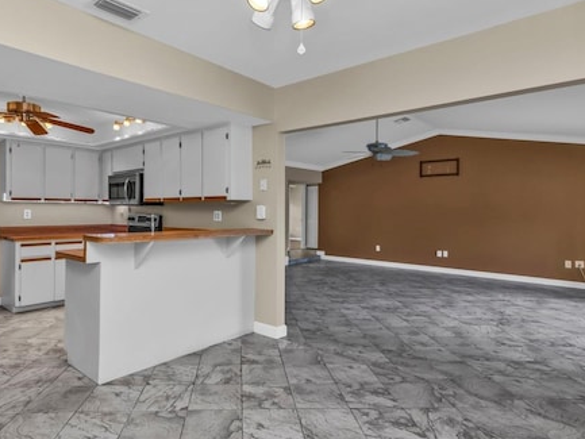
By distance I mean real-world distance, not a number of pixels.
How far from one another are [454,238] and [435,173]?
56.6 inches

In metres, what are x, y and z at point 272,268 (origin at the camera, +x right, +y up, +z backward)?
(-0.22, -0.48, -3.75)

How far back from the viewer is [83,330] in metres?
2.72

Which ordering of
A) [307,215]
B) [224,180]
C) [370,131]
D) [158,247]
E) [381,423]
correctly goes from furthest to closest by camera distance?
[307,215]
[370,131]
[224,180]
[158,247]
[381,423]

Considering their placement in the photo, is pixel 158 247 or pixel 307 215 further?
pixel 307 215

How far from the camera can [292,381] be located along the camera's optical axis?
9.19 ft

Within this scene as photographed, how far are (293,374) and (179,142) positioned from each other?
274 cm

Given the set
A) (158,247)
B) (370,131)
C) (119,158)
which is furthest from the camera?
(370,131)

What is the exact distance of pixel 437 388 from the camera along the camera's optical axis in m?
2.86

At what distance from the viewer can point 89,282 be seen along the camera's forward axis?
2657mm

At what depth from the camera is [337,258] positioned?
9.89 metres

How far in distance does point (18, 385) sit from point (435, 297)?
17.5 ft

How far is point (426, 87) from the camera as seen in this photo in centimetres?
281

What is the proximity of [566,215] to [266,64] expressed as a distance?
259 inches

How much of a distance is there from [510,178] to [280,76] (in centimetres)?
606

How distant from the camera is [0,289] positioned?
446cm

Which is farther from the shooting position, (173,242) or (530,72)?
(173,242)

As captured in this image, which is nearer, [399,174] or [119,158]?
[119,158]

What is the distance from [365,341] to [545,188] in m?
5.52

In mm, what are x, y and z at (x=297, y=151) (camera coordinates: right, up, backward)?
(81, 1535, -8488)

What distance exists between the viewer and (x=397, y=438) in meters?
2.19

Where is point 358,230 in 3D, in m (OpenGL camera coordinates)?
(1.59, -0.26, -9.55)

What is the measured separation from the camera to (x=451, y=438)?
2.23 m
